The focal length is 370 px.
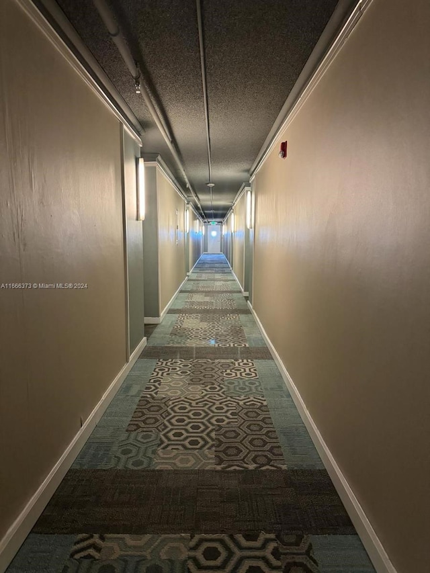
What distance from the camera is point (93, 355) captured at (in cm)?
269

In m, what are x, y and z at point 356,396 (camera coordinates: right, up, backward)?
(0.69, -0.54, -1.78)

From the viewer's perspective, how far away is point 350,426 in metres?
1.85

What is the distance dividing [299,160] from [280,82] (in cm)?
62

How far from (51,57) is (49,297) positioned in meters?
1.32

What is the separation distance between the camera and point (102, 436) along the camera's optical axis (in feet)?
8.35

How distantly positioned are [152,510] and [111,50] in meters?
2.78

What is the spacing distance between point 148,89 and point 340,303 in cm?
239

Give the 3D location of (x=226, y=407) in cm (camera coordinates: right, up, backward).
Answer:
(9, -98, -296)

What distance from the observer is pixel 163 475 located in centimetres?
213

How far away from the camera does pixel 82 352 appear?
247cm

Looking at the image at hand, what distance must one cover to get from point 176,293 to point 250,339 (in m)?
3.76

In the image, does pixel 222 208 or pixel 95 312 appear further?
pixel 222 208

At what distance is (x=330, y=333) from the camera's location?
2201mm

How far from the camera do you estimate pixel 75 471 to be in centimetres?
216

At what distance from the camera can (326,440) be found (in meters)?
2.24

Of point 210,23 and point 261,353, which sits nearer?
point 210,23

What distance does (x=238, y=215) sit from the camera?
1049 cm

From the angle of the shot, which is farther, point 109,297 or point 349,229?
point 109,297

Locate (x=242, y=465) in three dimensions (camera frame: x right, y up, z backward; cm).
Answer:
(17, -109, -222)

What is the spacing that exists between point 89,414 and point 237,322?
11.7 ft

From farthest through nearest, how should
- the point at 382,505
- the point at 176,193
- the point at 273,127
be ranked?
the point at 176,193 > the point at 273,127 > the point at 382,505

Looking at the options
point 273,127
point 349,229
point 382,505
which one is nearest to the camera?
point 382,505
